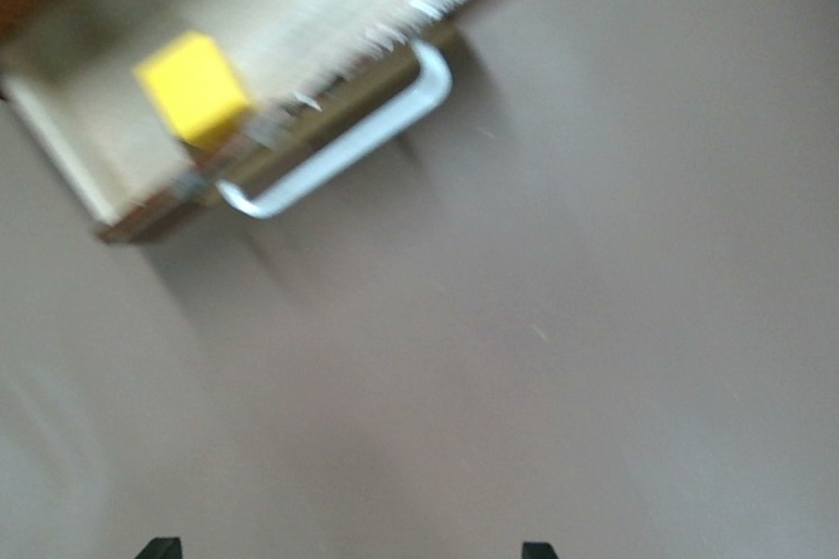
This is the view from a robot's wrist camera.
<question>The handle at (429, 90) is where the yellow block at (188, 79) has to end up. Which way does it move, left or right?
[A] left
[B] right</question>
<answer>[B] right</answer>
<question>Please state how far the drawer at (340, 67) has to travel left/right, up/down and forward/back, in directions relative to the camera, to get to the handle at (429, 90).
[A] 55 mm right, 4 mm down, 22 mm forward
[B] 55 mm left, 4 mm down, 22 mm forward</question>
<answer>[A] 55 mm right, 4 mm down, 22 mm forward</answer>
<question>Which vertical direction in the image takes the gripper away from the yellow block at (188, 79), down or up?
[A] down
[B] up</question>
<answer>[A] down</answer>
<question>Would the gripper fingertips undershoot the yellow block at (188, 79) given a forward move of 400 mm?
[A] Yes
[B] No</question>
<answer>[B] No</answer>
